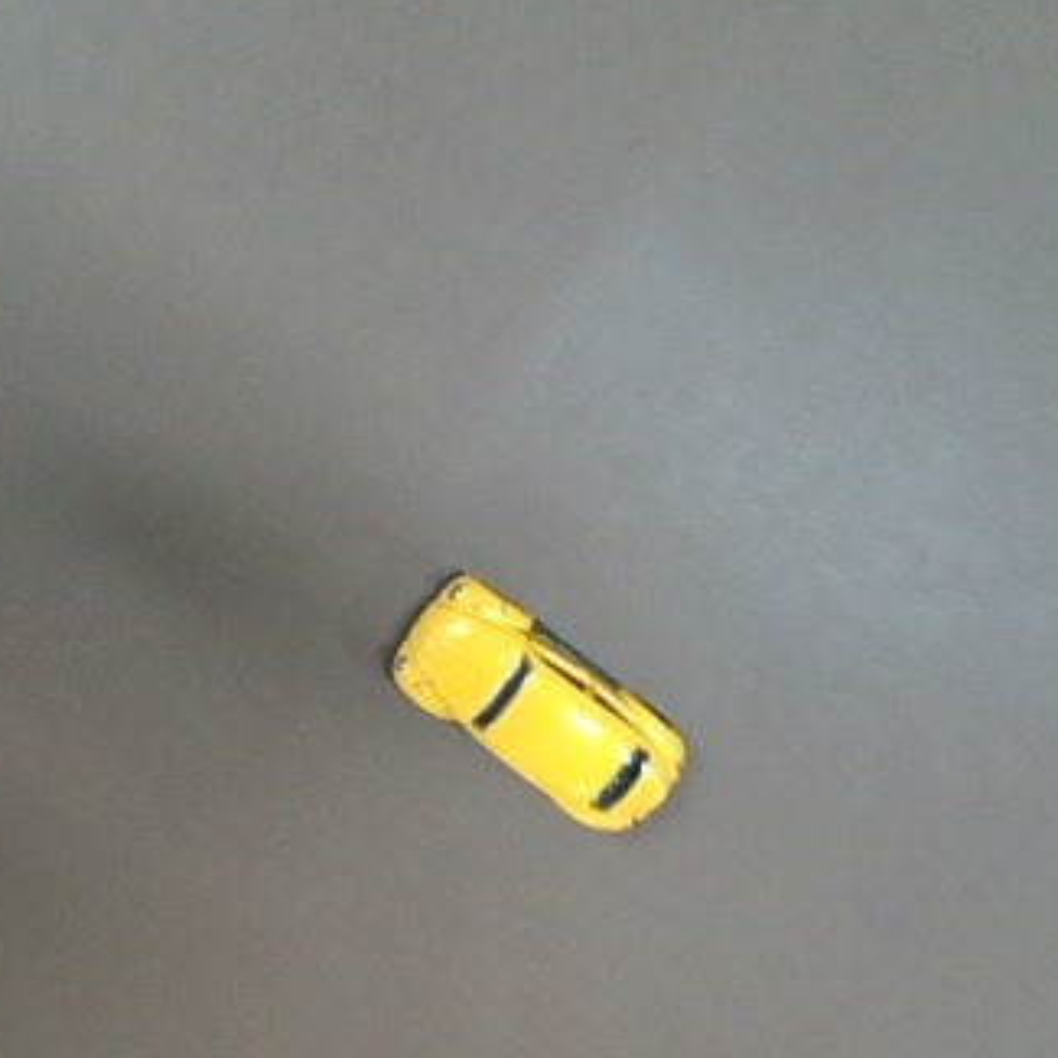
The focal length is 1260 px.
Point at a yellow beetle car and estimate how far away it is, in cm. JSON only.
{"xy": [476, 659], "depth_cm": 40.4}
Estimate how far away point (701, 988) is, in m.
0.459
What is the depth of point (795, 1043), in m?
0.459
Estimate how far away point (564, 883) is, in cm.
45.6
